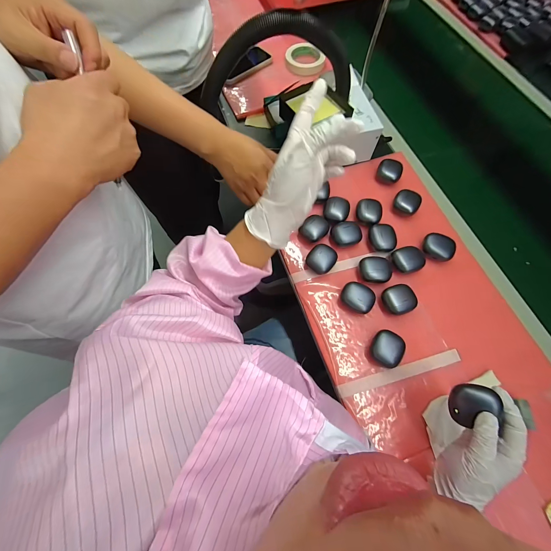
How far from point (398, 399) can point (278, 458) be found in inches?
12.96

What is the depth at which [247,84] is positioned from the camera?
0.728 meters

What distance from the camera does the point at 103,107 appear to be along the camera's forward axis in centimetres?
24.3

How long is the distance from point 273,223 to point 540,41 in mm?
999

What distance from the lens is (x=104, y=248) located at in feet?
1.116

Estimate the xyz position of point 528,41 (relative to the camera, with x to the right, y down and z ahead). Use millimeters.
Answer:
(697, -643, 689)

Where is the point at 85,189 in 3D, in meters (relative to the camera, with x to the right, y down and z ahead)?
(-0.183, -0.083, 0.241)

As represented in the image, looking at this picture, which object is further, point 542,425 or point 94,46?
point 542,425

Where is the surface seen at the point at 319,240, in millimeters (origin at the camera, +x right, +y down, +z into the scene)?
(88, -69, 496)

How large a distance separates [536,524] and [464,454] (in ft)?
0.654

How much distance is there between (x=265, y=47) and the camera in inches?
26.91

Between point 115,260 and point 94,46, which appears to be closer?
point 94,46

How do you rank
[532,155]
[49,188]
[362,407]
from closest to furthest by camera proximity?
[49,188] → [362,407] → [532,155]

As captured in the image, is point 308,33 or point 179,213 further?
point 179,213

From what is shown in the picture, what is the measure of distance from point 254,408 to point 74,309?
294 millimetres

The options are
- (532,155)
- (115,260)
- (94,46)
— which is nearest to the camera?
(94,46)

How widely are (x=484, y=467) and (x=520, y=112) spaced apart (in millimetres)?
881

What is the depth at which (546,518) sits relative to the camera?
0.339 m

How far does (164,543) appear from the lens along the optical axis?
0.354 feet

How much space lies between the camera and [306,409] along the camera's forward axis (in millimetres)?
177

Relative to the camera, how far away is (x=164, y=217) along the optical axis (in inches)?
38.08

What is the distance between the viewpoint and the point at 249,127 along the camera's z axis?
0.632 m

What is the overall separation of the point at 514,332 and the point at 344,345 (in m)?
0.303
